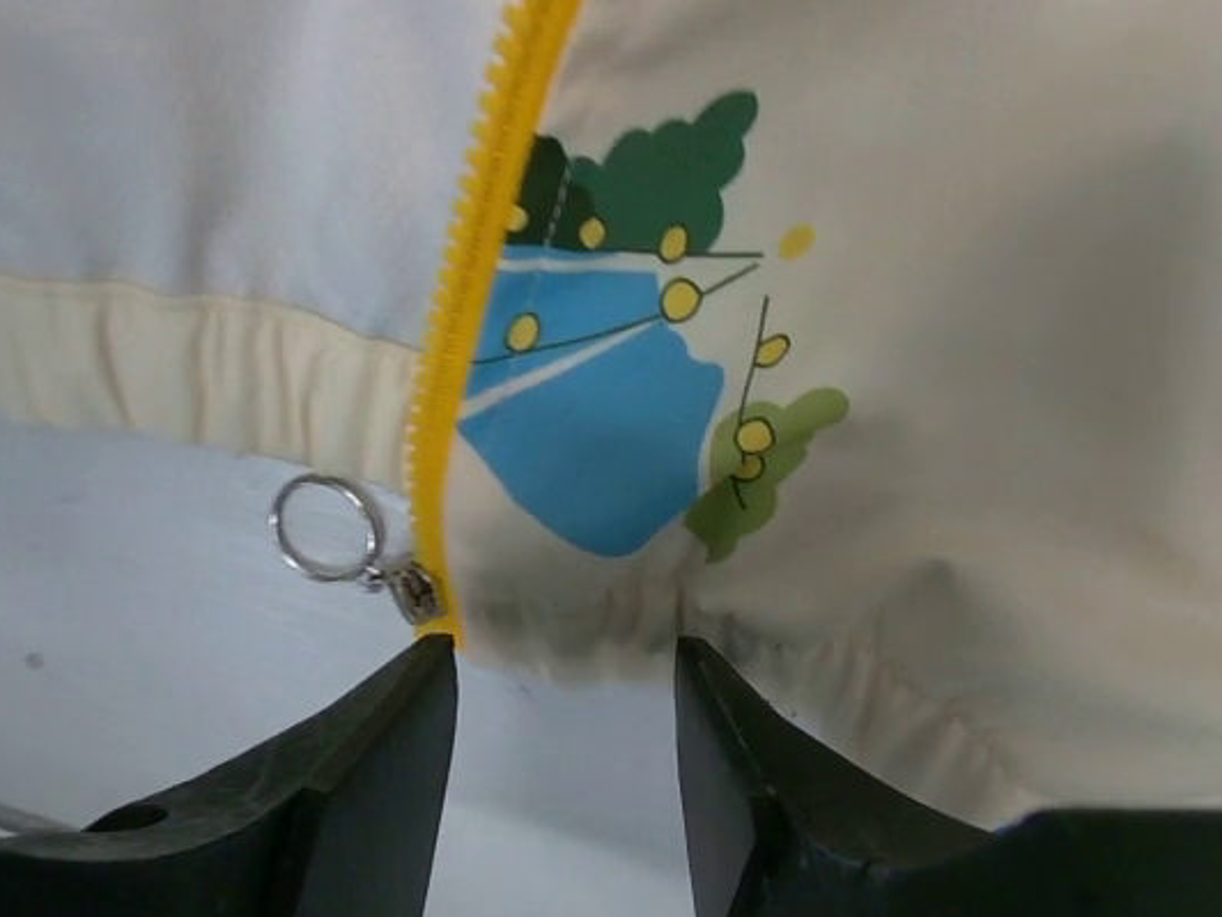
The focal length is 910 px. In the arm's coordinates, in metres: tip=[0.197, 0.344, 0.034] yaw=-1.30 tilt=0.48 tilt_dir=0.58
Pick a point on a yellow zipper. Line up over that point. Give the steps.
Yellow zipper: at (527, 47)
Going straight down, the gripper lands at: (569, 641)
Gap right in the image ≈ -0.003 m
Gap up in the image ≈ 0.089 m
Image right, in the arm's axes = (cos(yaw), sin(yaw)) = (cos(-1.30), sin(-1.30)) = (0.267, -0.964)
Image up, in the arm's axes = (-sin(yaw), cos(yaw)) = (0.964, 0.267)
Move = gap right * image right + gap up * image up = -0.003 * (0.267, -0.964) + 0.089 * (0.964, 0.267) = (0.085, 0.027) m
New position = tip + move = (0.197, 0.344) + (0.085, 0.027) = (0.282, 0.371) m
Distance to move = sqrt(0.085^2 + 0.027^2) = 0.089 m
Lined up before moving (within 0.02 m)? 0.089 >= 0.02, so no
